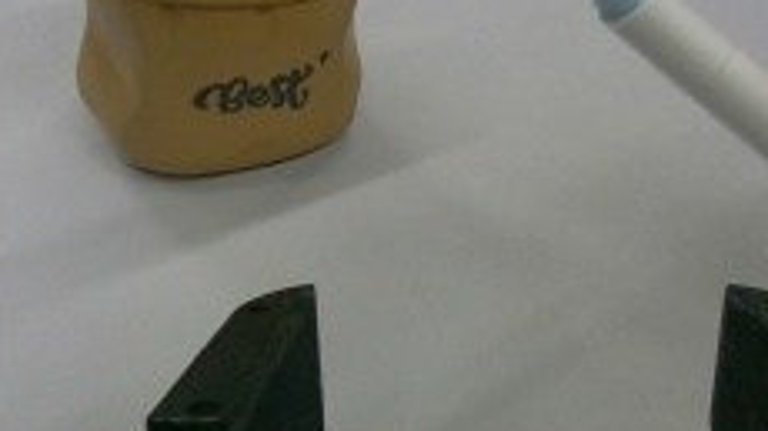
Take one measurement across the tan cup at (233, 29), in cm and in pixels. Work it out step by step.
Actual size: about 7.4 cm
Endpoints: (86, 36), (353, 25)
Size in the image = sqrt((353 - 86)^2 + (36 - 25)^2) = 267 px
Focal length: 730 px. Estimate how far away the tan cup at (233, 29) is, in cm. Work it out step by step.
Depth = focal length * actual size / size in the image = 730 * 7.4 / 267 = 20.2 cm
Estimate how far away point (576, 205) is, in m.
0.245
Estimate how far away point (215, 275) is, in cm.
20.3
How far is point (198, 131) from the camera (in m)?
0.206
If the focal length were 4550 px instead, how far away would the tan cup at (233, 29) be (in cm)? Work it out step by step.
Depth = focal length * actual size / size in the image = 4550 * 7.4 / 267 = 126.1 cm
